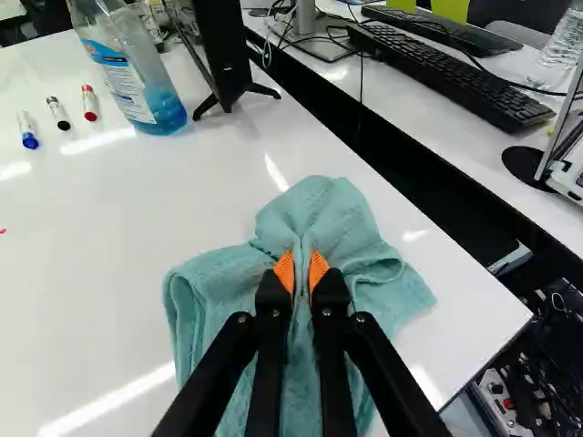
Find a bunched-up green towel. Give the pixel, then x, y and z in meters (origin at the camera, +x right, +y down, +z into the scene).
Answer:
[219, 282], at (-0.067, 0.046, 0.182)

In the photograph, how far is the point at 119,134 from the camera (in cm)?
33.4

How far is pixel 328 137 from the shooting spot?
32.8 cm

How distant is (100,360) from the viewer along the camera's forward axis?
16.8cm

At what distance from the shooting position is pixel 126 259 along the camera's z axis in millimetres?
216

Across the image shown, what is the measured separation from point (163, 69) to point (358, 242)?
1.094ft

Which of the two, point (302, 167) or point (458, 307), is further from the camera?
point (302, 167)

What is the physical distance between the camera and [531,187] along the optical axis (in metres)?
0.265

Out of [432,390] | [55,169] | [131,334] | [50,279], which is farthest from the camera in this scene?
[55,169]

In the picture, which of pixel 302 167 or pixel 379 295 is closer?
pixel 379 295

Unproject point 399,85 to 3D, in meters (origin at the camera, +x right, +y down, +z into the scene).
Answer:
(0.187, -0.270, 0.409)

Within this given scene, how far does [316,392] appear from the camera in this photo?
133 millimetres

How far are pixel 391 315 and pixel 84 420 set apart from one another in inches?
9.44

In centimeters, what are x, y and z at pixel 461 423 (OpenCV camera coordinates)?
(54.6, 66.6, 71.4)

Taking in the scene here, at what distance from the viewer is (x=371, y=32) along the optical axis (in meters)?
0.481

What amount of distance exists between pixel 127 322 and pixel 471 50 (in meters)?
0.807

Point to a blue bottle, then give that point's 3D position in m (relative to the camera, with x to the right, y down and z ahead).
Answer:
[158,105], at (-0.196, -0.169, 0.297)

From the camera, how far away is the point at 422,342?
17.6cm

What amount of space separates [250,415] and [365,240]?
153 millimetres

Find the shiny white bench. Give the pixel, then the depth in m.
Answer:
(99,264), 0.213 m
